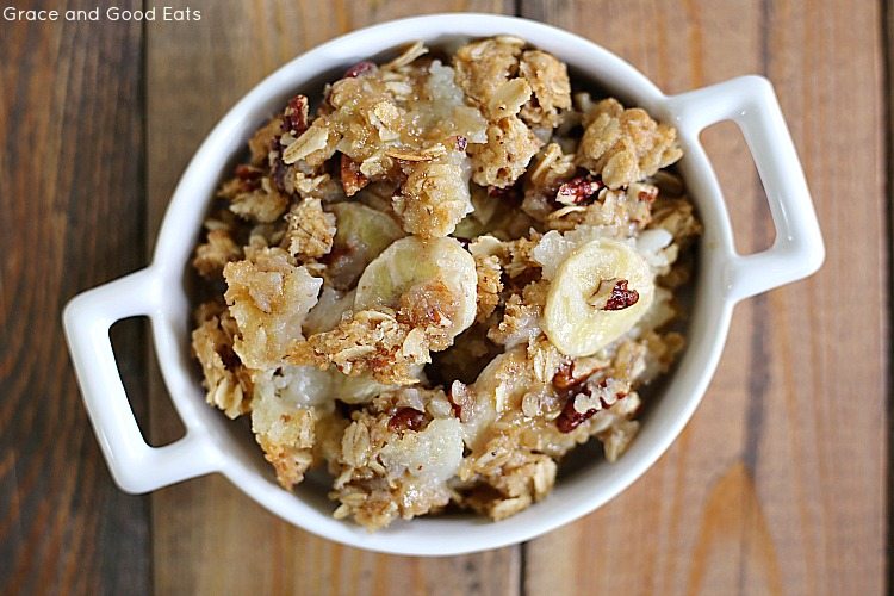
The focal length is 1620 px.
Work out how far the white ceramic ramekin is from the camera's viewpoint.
399 mm from the camera.
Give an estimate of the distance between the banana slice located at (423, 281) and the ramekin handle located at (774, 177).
It's about 90 mm.
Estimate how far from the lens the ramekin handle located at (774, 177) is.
It's 382 mm away.
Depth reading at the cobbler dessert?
Depth: 355 mm.
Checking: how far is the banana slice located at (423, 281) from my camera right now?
356 mm from the camera.
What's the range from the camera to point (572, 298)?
Approximately 366 mm.
